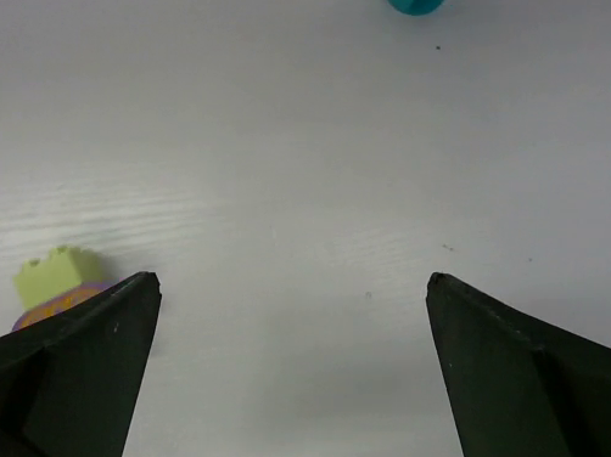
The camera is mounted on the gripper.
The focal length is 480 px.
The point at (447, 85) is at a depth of 28.3 cm.
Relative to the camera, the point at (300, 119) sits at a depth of 27.8 cm.
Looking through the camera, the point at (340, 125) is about 27.8 cm away.
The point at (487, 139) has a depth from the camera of 28.1 cm.
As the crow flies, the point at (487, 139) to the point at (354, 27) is 10.3 cm.
